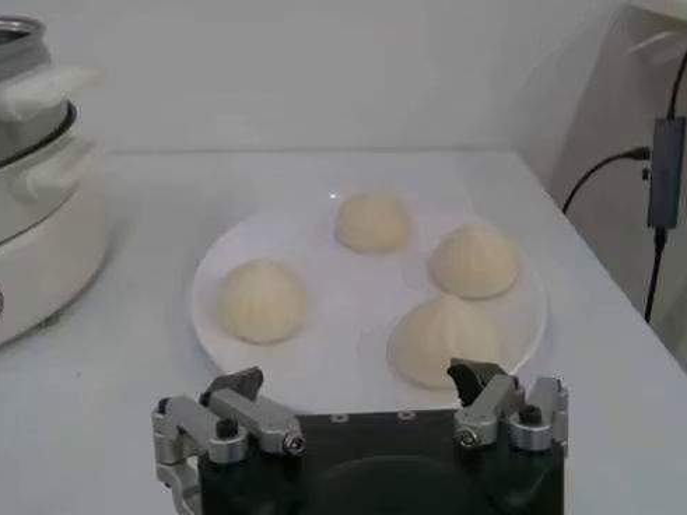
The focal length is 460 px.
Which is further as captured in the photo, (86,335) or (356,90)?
(356,90)

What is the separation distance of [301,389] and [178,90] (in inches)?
20.03

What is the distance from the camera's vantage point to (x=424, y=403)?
0.332m

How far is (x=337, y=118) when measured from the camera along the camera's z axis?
0.693 m

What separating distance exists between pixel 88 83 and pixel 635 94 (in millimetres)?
666

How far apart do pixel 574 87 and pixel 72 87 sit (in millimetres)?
636

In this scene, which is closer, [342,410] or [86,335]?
[342,410]

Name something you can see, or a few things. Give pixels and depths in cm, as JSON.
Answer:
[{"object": "plate", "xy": [343, 357], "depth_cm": 36.8}]

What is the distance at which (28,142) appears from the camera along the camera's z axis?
13.91 inches

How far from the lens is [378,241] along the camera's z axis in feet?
1.634

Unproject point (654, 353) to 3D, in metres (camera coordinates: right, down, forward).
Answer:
(0.252, 0.078, 0.376)

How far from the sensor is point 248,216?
56.0 cm

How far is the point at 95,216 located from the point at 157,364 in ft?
0.618

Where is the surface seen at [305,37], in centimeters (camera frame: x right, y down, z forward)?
(-5.1, -29.5, 62.0)

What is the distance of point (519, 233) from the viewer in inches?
20.74

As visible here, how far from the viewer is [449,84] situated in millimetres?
663

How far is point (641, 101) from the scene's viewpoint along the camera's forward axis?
2.072 ft

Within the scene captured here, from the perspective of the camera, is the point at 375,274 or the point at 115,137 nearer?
the point at 375,274
